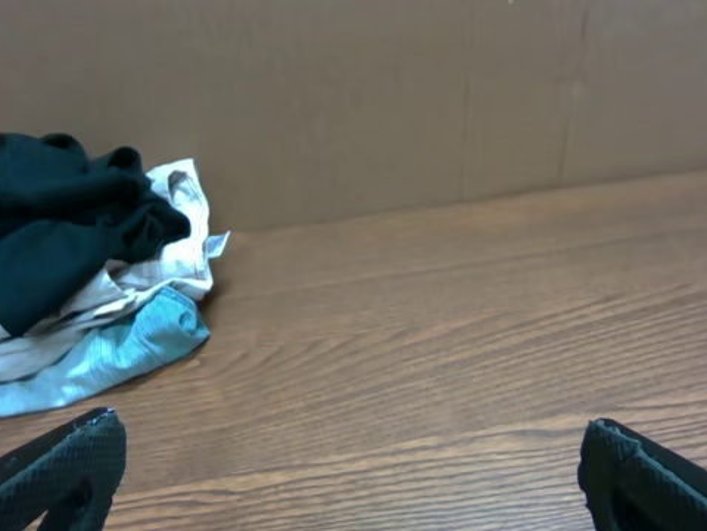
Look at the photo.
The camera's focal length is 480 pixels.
> For someone facing the lens head-on, which arm, left or right, would have to reach across their body to touch the black garment at (22, 213)?
left
> After a pan to centre the blue fabric at (124, 348) that goes twice as far as needed, on which side of centre does the blue fabric at (124, 348) end up, left or right?
right
